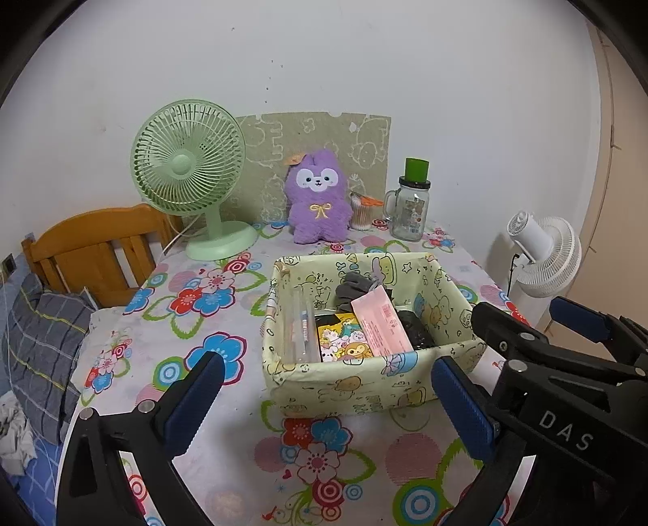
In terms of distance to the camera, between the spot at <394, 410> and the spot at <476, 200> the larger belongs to the spot at <476, 200>.
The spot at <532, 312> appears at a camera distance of 1.026m.
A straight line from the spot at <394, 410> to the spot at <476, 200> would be 0.698m long.
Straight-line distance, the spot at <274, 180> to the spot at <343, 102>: 0.261m.
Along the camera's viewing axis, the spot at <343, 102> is 0.476m out.
